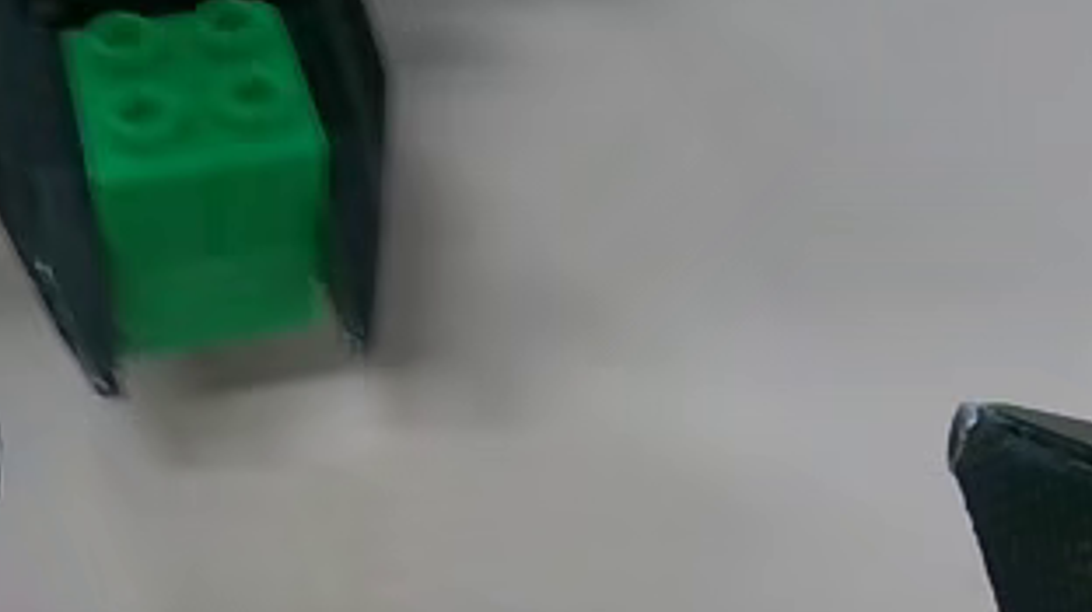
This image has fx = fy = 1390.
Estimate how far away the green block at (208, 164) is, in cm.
20.3
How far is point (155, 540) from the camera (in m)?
0.202
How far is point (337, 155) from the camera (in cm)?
19.7
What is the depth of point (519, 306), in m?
0.228
